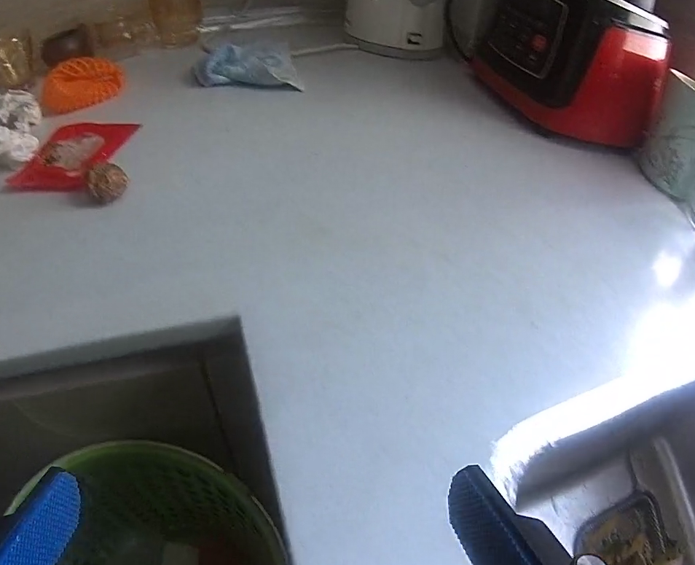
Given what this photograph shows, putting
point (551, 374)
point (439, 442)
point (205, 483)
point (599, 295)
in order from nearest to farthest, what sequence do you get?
point (439, 442)
point (551, 374)
point (599, 295)
point (205, 483)

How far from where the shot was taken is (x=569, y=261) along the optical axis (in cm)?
31.6

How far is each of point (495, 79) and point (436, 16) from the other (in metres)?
0.134

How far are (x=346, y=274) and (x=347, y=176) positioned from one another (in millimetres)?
106

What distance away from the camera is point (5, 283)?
0.806ft

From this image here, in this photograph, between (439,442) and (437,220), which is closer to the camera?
(439,442)

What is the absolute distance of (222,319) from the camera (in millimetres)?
246

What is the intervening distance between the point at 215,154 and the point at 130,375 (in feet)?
0.644

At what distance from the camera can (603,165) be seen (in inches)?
17.34

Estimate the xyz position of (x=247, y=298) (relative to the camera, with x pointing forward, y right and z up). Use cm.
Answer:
(25.6, -5.8, -0.9)

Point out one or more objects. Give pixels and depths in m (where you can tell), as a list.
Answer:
- orange net (84, 82)
- mug (683, 139)
- brown ball (108, 183): 0.295 m
- bluish bag (246, 64): 0.459 m
- red wrapper (71, 154): 0.351 m

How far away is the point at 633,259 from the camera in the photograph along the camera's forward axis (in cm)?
33.4

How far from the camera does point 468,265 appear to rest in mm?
296

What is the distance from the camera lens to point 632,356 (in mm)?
263

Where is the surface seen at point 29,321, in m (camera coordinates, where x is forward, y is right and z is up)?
(0.227, -0.195, -0.019)

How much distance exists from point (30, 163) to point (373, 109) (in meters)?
0.339

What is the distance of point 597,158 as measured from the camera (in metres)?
0.448

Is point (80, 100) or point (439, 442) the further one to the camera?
point (80, 100)
